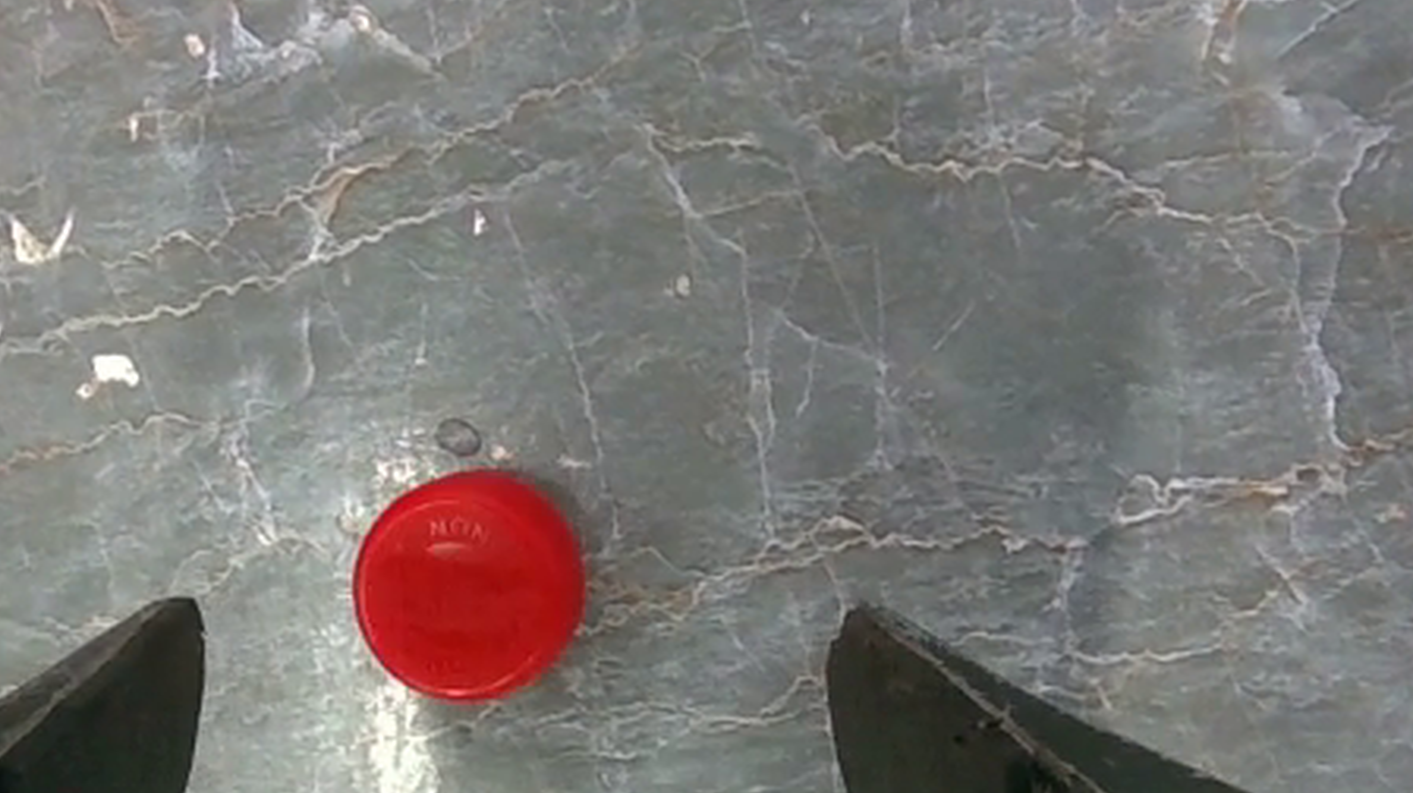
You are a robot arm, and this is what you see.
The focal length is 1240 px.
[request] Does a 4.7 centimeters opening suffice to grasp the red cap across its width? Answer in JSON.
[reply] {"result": true}
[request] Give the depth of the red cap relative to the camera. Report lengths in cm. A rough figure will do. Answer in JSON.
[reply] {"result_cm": 17}
